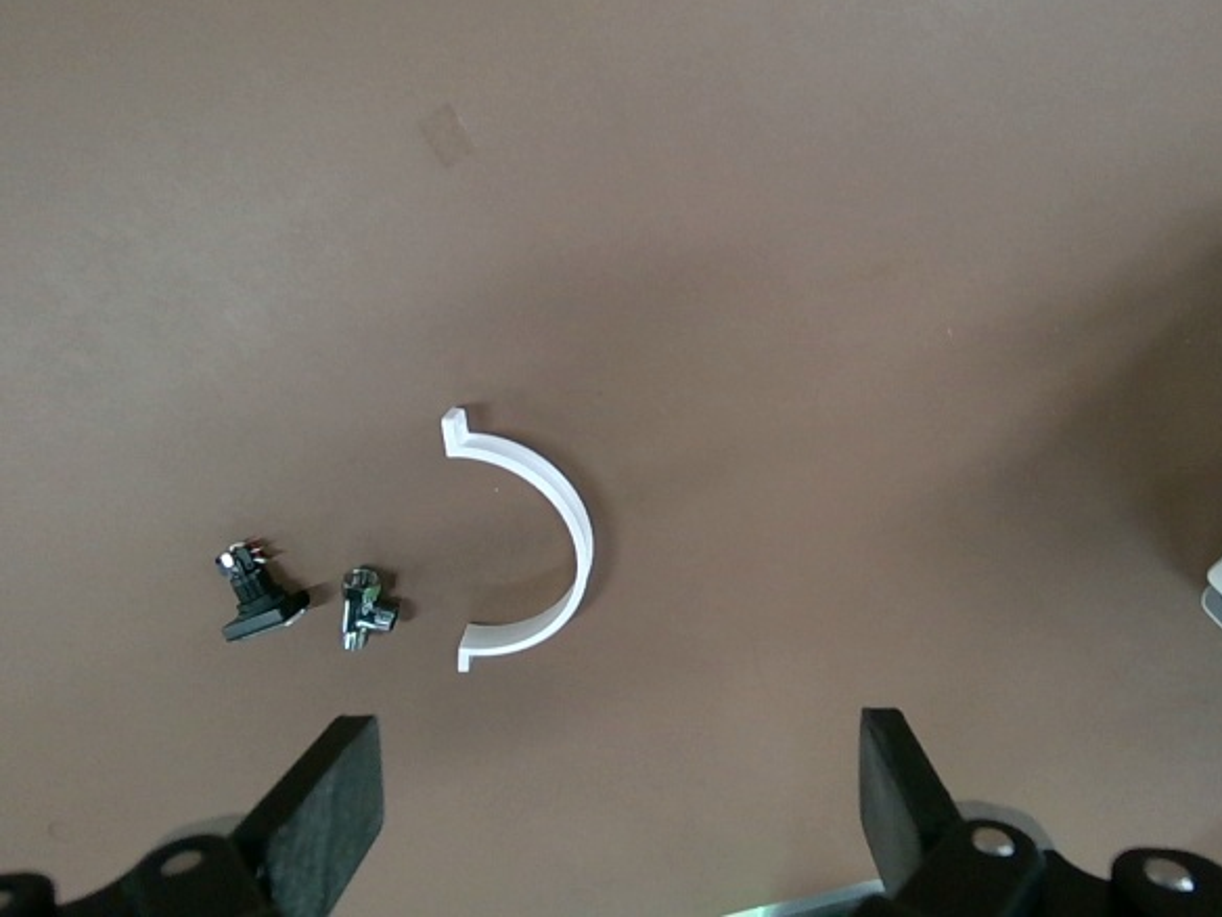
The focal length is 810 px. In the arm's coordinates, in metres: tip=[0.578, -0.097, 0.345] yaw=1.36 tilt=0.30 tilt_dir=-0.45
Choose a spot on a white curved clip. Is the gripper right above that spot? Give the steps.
White curved clip: pixel (584, 543)
Spot straight below the gripper: (699, 311)
Error right in the picture: about -0.077 m
Error up in the picture: about -0.151 m
Picture right, in the arm's axes = (cos(yaw), sin(yaw)) = (cos(1.36), sin(1.36)) = (0.209, 0.978)
Picture up, in the arm's axes = (-sin(yaw), cos(yaw)) = (-0.978, 0.209)
Move = error right * picture right + error up * picture up = -0.077 * (0.209, 0.978) + (-0.151) * (-0.978, 0.209) = (0.132, -0.107) m
Target = tip + move = (0.578, -0.097) + (0.132, -0.107) = (0.710, -0.204) m
Length of the move = sqrt(0.132^2 + (-0.107)^2) = 0.170 m
Lined up (within 0.02 m)? 0.170 >= 0.02, so no
